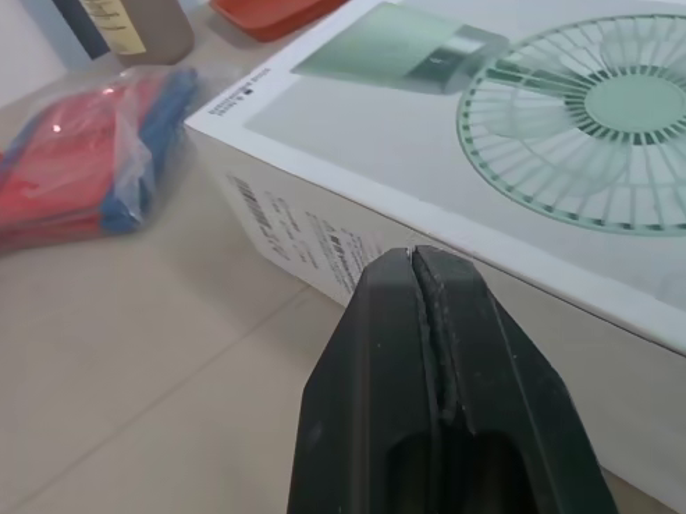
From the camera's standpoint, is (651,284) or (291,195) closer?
(651,284)

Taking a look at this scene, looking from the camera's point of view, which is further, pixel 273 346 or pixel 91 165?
pixel 91 165

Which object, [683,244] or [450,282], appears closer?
[450,282]

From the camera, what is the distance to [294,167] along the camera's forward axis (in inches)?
7.34

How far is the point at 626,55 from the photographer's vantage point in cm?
17.3

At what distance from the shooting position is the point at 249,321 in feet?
0.845

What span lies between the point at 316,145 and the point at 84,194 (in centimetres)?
18.9

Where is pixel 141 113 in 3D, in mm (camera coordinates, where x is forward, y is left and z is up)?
(361, 128, 92)

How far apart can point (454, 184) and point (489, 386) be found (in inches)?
4.00

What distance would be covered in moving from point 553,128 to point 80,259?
0.267 meters

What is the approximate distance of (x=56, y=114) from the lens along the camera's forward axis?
0.393m

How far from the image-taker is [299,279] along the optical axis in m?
0.263

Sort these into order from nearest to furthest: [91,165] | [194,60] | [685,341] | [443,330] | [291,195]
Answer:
[443,330] < [685,341] < [291,195] < [91,165] < [194,60]

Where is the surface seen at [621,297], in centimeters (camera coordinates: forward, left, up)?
(11.7, -6.1, -0.9)

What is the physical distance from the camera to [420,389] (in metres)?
0.061

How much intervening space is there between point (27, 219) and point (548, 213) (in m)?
0.297

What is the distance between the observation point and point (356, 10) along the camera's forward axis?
0.827ft

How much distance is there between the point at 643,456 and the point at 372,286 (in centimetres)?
11.3

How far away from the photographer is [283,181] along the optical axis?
0.195 m

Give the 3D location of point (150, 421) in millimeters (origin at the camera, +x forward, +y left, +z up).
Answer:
(236, 78, -67)

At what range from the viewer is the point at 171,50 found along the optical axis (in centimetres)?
47.1

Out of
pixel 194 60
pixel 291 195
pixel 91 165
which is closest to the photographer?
pixel 291 195

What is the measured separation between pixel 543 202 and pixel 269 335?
0.476 ft
